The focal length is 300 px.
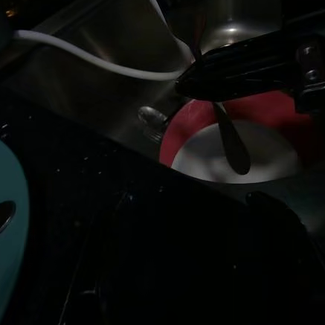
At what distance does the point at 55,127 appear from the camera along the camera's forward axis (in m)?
0.228

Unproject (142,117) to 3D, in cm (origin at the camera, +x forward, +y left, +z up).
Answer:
(54.4, 3.5, 8.1)

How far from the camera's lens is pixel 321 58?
0.430 ft

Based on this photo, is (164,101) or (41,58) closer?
(41,58)

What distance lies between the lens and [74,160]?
0.651ft

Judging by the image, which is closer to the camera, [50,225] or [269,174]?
[50,225]

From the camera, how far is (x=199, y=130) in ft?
1.337

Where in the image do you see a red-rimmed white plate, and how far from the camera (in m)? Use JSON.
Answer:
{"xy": [184, 126], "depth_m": 0.424}

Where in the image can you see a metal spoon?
(232, 142)

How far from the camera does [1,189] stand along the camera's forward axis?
0.187 m

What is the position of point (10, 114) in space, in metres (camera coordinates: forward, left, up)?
(0.256, 0.127, 0.040)

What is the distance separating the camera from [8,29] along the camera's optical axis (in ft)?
1.124

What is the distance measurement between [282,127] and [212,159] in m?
0.089

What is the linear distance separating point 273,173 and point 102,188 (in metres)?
0.212

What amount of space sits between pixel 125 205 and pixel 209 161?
0.272m

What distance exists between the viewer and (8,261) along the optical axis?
0.151 meters

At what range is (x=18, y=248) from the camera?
154mm

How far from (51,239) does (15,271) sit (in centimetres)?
2.3

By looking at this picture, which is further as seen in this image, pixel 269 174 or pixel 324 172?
pixel 269 174
